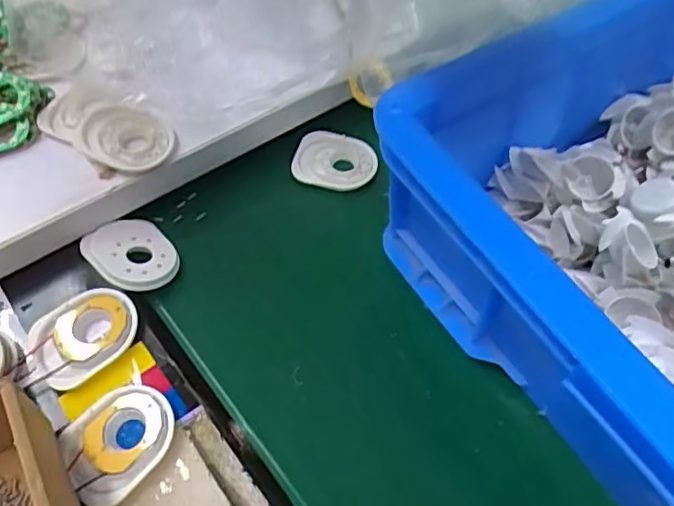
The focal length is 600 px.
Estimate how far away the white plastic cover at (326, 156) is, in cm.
42.3
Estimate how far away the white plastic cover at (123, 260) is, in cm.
36.8
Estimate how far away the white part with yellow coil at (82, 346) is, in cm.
33.3
